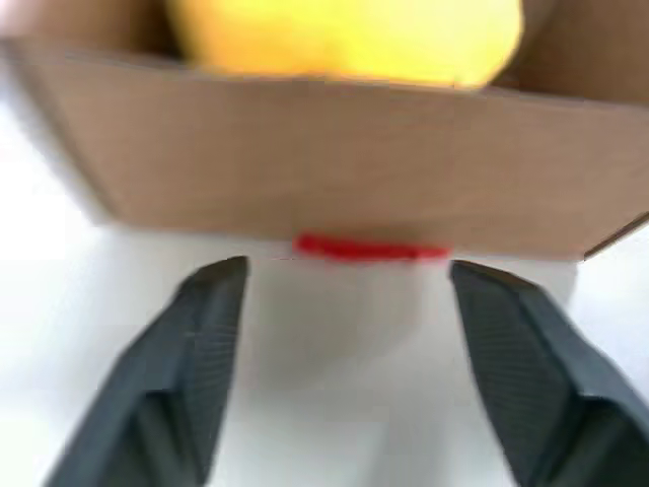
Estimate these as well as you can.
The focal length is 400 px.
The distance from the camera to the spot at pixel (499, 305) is 7.6 cm.
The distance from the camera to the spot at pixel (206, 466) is 7.0 cm.
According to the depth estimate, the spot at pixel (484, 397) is 8.0 cm from the camera.
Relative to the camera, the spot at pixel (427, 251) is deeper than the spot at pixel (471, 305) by 2.9 cm.
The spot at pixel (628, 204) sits 9.8 cm from the camera.
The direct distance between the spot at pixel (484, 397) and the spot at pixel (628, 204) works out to 6.2 cm.
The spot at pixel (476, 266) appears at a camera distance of 8.7 cm.
